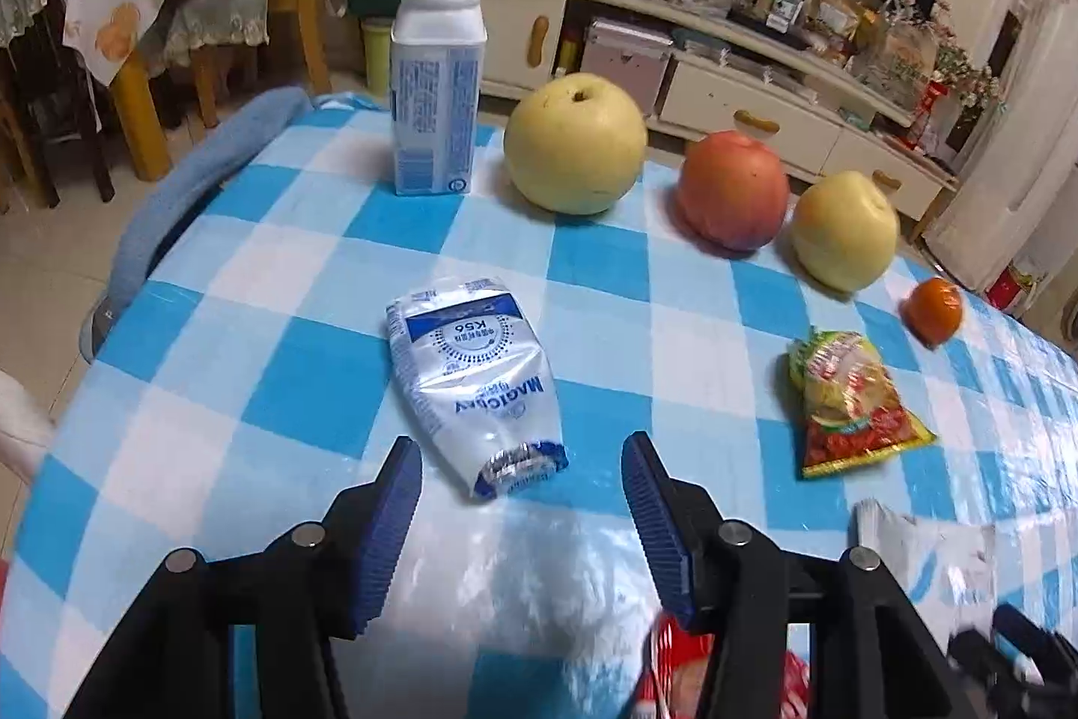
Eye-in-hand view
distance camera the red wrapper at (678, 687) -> 11.4 cm
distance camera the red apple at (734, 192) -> 23.5 cm
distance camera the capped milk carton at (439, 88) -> 20.5 cm
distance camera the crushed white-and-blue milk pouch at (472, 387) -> 16.3 cm
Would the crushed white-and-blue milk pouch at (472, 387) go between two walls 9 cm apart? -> yes
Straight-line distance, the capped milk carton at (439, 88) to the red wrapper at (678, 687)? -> 27.6 cm
